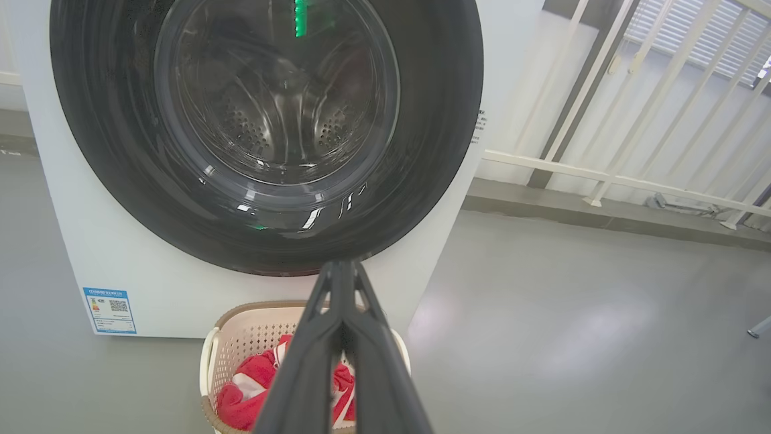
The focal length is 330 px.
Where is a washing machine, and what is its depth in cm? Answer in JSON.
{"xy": [259, 112], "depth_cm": 45.9}
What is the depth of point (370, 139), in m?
0.455
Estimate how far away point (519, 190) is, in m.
1.582
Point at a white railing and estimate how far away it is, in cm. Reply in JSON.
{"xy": [698, 164], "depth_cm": 159.9}
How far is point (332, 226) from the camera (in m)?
0.472
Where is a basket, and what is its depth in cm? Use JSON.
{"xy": [251, 327], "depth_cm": 54.1}
